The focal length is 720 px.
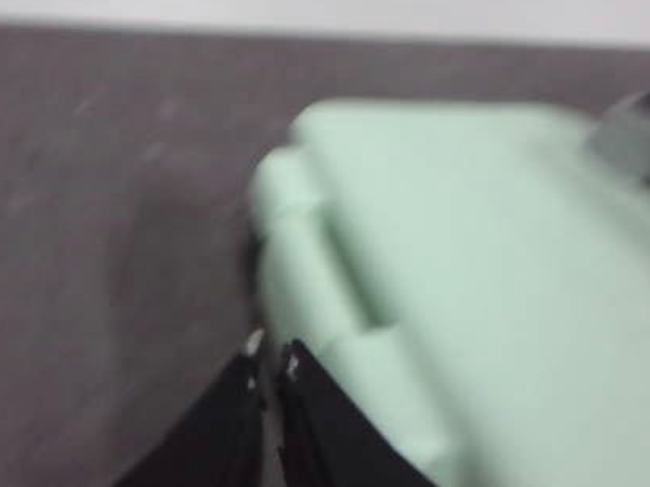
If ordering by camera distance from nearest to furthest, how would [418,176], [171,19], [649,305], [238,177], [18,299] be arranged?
[649,305], [418,176], [18,299], [238,177], [171,19]

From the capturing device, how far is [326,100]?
23.12 inches

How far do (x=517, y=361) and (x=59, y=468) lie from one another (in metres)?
0.168

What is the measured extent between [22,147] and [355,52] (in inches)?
14.03

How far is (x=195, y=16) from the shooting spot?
68.5 centimetres

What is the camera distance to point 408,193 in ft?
0.975

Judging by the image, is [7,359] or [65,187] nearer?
[7,359]

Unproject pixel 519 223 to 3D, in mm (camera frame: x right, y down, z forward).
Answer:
(76, -8, 290)

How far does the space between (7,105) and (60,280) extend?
20.8cm

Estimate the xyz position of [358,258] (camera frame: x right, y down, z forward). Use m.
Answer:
(0.012, 0.006, 0.273)

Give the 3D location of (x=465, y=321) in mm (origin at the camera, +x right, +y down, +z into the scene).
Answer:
(44, 25, 235)

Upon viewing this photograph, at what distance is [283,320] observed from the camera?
29.0 cm

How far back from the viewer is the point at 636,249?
28.5 centimetres

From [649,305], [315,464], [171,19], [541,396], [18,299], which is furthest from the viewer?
[171,19]

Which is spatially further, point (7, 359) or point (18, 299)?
point (18, 299)

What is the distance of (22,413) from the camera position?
283 millimetres

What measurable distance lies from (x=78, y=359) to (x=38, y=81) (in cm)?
30.6

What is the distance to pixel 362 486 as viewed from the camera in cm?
8.0

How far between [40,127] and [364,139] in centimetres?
25.5

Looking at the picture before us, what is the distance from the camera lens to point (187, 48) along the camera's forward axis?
2.109 ft

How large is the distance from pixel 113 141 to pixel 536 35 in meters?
0.536

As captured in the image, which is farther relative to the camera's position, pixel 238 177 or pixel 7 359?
pixel 238 177

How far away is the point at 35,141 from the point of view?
0.458 metres
